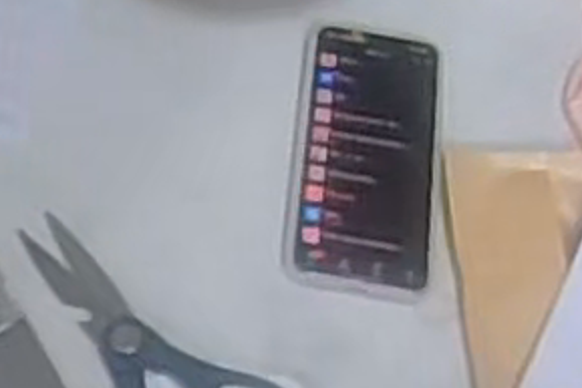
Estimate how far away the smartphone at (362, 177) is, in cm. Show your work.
Edges: (380, 32), (355, 290)
Actual span parallel to the image plane ≈ 14.3 cm
Span in pixels = √((380 - 355)² + (290 - 32)²) = 259 px
Focal length ≈ 1320 px
Distance from the camera = focal length · actual span / span in pixels = 1320 · 14.3 / 259 = 72.9 cm
